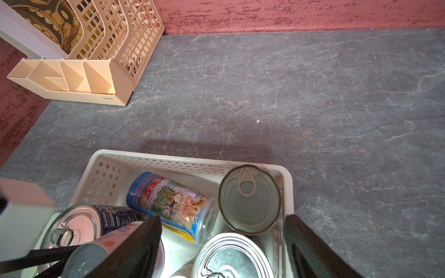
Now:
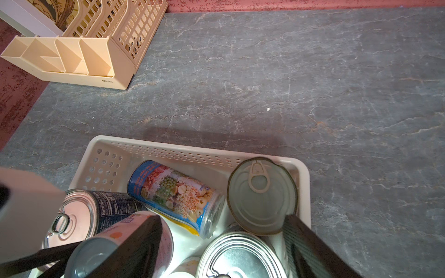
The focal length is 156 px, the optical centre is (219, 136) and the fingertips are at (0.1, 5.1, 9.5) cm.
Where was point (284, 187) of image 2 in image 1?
[269, 190]
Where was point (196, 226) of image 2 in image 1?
[191, 232]
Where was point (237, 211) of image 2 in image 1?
[227, 214]
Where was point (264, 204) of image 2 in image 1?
[251, 207]
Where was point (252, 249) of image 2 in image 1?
[242, 248]
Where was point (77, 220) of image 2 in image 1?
[81, 234]
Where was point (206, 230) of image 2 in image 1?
[201, 236]
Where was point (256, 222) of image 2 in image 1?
[245, 223]
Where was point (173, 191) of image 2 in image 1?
[170, 200]
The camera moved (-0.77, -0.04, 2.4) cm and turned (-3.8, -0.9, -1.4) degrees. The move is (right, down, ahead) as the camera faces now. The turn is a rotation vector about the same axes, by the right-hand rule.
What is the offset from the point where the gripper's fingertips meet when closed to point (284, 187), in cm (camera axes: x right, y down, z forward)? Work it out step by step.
Match in image 1: (269, 190)
Lens distortion: small
Corrected for the turn = (269, 190) rotated by (3.8, 0.9, 1.4) degrees = (269, 180)
Disparity in x = 269 - 284 = -15 px
Pixels from centre = 269 - 219 = 50 px
Depth = (focal length * move right - pixels from centre * move ahead) / disparity = (156 * (-0.77) - 50 * 2.4) / (-15) = (-120.12 - 120) / (-15) = -240.12 / (-15) = 16.0 cm
Right of the camera ≈ 6.7 cm
Down from the camera ≈ 4.9 cm
From the fingertips = (right, down, depth) - fingertips = (6.7, 4.9, 16.0) - (0.1, 5.1, 9.5) = (6.6, -0.2, 6.5) cm
Between the fingers? no
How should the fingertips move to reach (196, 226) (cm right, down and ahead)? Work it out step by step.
Match in image 1: (191, 232)
Lens distortion: small
Corrected for the turn = (191, 232) rotated by (3.8, 0.9, 1.4) degrees = (192, 217)
Disparity in y = 217 - 226 = -9 px, too small to triangulate
Depth ≈ 21.1 cm
Right of the camera ≈ -3.2 cm
Down from the camera ≈ 11.4 cm
From the fingertips = (right, down, depth) - fingertips = (-3.2, 11.4, 21.1) - (0.1, 5.1, 9.5) = (-3.3, 6.3, 11.6) cm
Between the fingers? no
